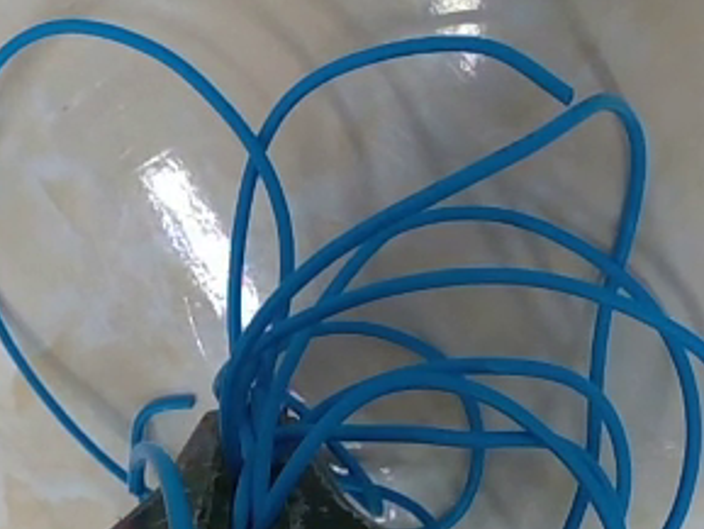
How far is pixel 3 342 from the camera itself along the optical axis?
17.1 centimetres

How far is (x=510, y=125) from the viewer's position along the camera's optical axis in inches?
5.07

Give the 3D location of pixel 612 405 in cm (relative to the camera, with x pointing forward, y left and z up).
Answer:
(13.8, -3.7, -2.0)

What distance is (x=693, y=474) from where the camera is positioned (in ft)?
0.447

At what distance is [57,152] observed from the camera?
152 millimetres

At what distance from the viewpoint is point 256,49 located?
0.445 ft

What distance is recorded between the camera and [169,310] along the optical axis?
15.7 cm

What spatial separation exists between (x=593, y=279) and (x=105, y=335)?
0.082m

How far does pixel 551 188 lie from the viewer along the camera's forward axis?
130 millimetres

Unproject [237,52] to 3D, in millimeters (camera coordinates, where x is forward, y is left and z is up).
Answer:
(137, 17, 30)

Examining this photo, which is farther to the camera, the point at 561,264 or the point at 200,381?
the point at 200,381

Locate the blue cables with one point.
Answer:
[276, 352]

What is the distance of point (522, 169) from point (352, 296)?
0.094 ft

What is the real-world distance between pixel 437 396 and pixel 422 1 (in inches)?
2.26

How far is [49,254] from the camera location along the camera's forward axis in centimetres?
16.0

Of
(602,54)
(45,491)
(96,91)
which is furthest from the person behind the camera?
(45,491)

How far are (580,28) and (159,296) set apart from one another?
0.255ft

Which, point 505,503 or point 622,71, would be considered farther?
point 505,503
